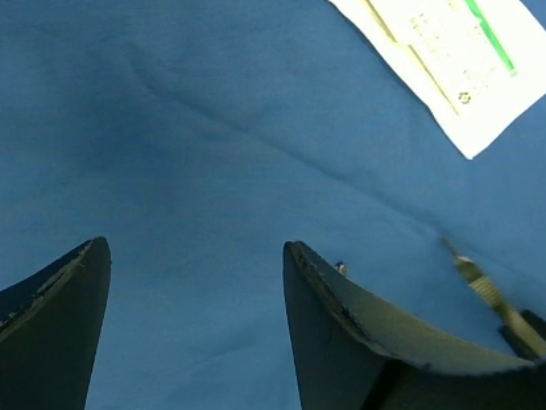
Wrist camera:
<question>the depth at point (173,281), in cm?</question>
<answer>24.9 cm</answer>
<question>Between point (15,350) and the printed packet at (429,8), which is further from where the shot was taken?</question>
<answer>The printed packet at (429,8)</answer>
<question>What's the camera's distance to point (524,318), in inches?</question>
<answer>11.7 in</answer>
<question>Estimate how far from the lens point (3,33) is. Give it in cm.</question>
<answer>18.5 cm</answer>
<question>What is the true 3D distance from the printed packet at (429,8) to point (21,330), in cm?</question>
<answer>20.6 cm</answer>
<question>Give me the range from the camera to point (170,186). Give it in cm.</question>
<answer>22.9 cm</answer>
